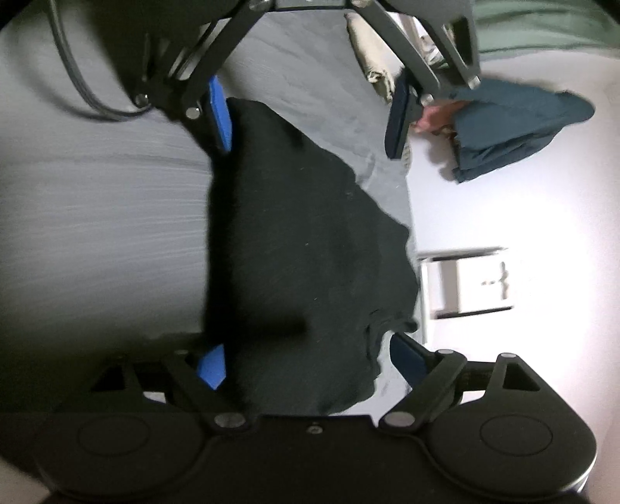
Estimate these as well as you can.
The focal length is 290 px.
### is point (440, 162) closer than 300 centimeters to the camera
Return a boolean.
true

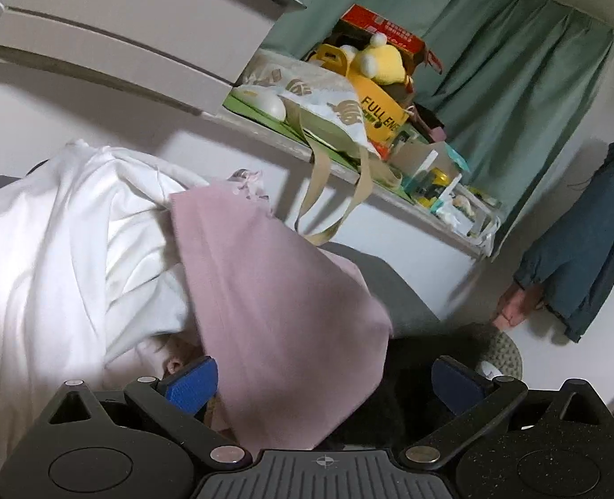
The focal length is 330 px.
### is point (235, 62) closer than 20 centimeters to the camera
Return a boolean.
false

